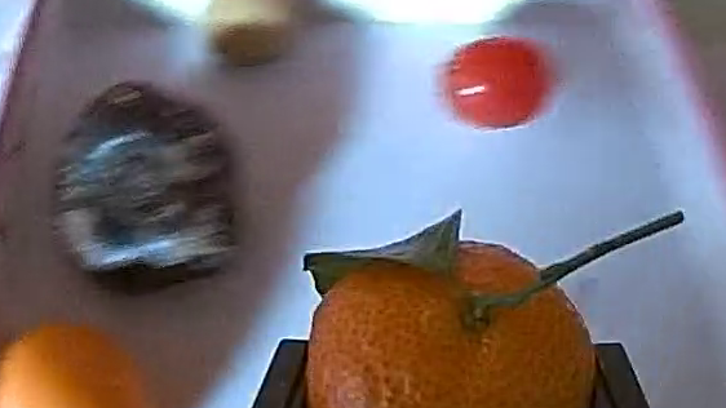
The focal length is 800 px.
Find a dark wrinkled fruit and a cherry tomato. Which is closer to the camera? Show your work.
Dark wrinkled fruit: pixel (141, 193), depth ≈ 17.4 cm
Cherry tomato: pixel (492, 83), depth ≈ 22.0 cm
Comparison: 17.4 < 22.0
Closer: dark wrinkled fruit
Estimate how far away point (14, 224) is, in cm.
18.2
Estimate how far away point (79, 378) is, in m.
0.143
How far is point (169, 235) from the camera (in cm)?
17.2
